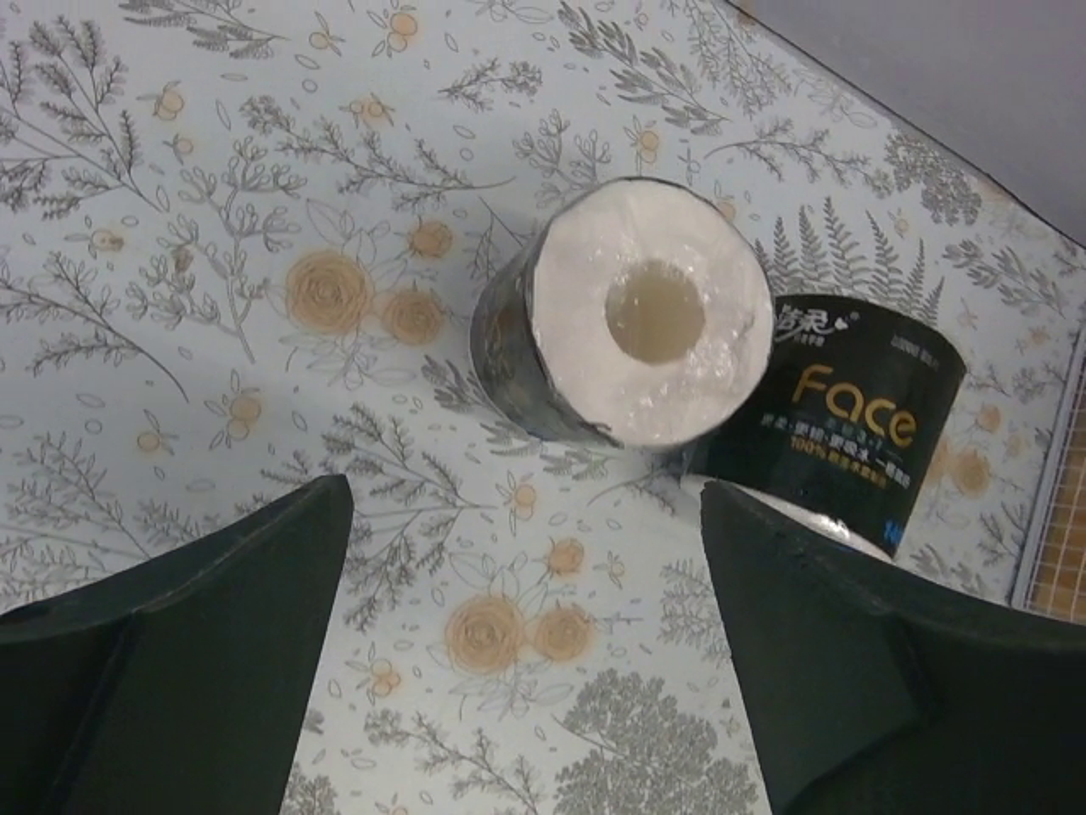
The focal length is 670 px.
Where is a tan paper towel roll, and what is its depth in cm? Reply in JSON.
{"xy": [623, 331], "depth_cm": 23.9}
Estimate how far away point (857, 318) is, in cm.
28.8
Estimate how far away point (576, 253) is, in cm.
23.7
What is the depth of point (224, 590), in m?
0.09
